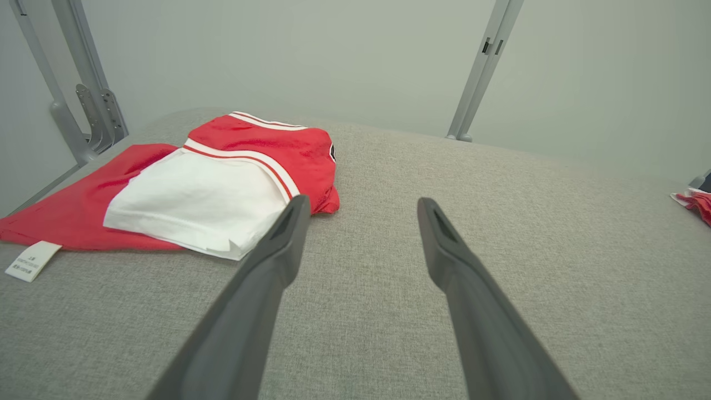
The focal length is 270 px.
Relative to the camera, is the spot at pixel column 309, row 166 nearer than the spot at pixel column 93, row 80?
Yes
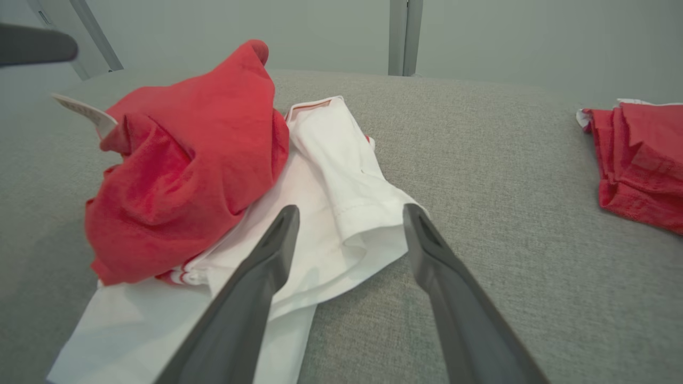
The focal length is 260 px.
Relative to the camera, is the spot at pixel column 389, row 46 nearer than the spot at pixel column 363, row 98?
No
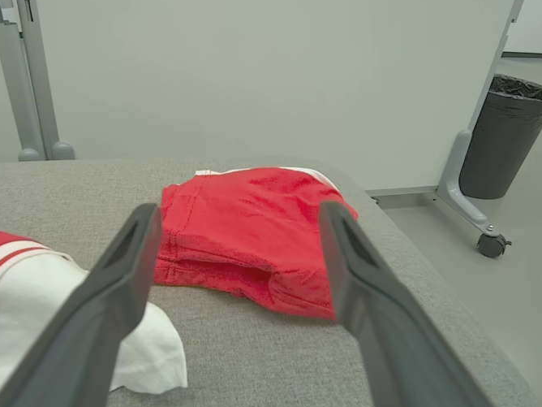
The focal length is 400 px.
Relative to the camera, is the spot at pixel column 419, row 93 nearer than the spot at pixel column 185, row 164?
No
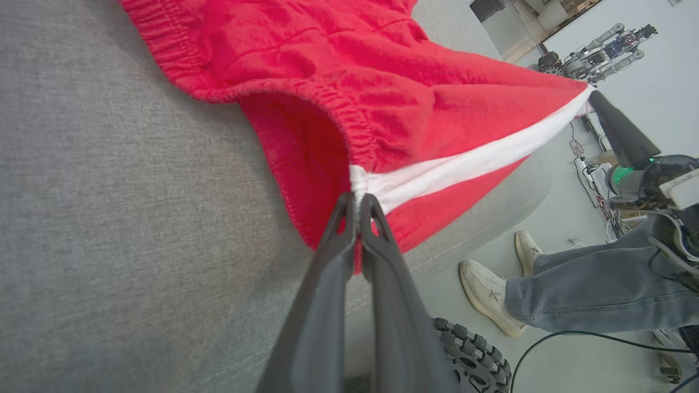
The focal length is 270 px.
Relative to the camera, is the spot at pixel column 531, row 27 nearer than the spot at pixel column 516, row 352?
No
